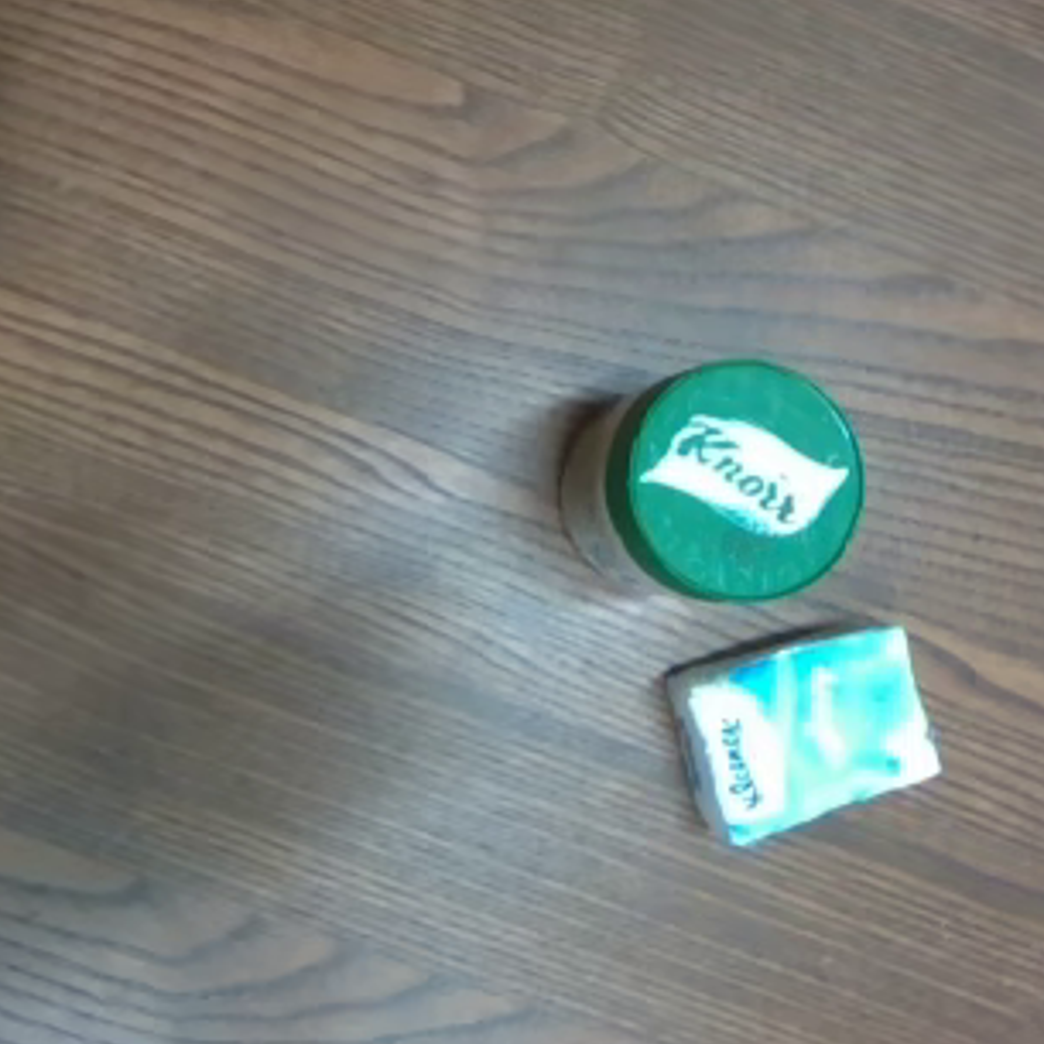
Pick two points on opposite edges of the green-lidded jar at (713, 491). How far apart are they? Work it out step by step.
True size ≈ 6.3 cm
Endpoints: (713, 364), (713, 600)
Apparent size = 600 - 364 = 236 px
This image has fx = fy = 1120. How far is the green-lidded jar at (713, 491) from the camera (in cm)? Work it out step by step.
Depth = focal length × true size / apparent size = 1120 × 6.3 / 236 = 29.9 cm
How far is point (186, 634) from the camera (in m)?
0.362
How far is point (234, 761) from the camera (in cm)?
36.1
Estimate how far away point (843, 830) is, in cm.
37.8
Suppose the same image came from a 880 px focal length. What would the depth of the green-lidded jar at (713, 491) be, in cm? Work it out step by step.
Depth = focal length × true size / apparent size = 880 × 6.3 / 236 = 23.5 cm
